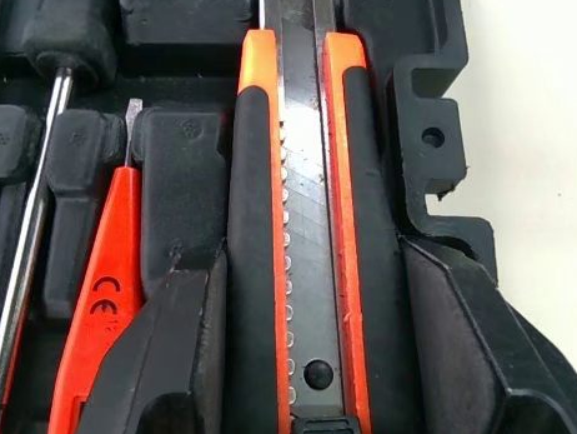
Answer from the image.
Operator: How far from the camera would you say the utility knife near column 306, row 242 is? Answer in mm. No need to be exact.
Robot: 94
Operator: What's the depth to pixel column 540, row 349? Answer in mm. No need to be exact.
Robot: 63
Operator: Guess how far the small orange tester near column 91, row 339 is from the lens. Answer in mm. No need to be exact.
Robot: 94
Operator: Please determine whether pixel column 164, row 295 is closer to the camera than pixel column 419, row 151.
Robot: yes
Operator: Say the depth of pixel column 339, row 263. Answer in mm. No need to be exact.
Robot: 92
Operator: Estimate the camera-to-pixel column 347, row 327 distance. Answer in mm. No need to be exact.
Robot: 86
